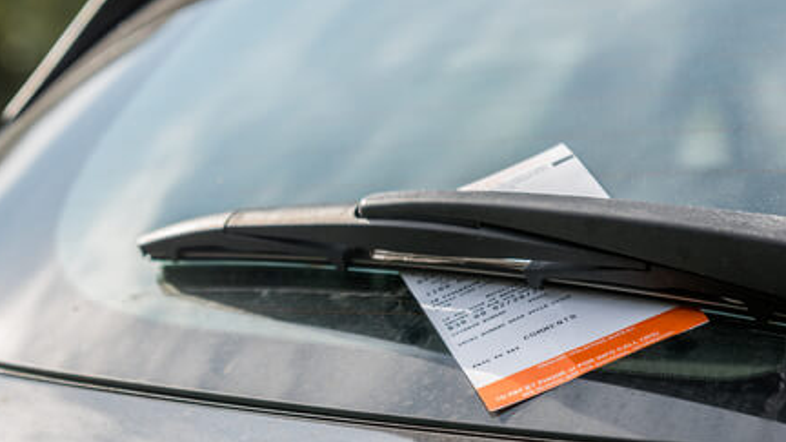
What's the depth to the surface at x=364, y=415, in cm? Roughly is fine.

80 centimeters.

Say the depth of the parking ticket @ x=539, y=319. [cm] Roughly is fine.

Estimated at 82 centimeters.

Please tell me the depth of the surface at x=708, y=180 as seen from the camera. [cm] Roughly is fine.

Somewhere near 85 centimeters.

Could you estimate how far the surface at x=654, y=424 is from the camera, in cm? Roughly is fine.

It's about 76 centimeters away.

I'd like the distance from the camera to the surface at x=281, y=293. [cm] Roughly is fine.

89 centimeters, roughly.

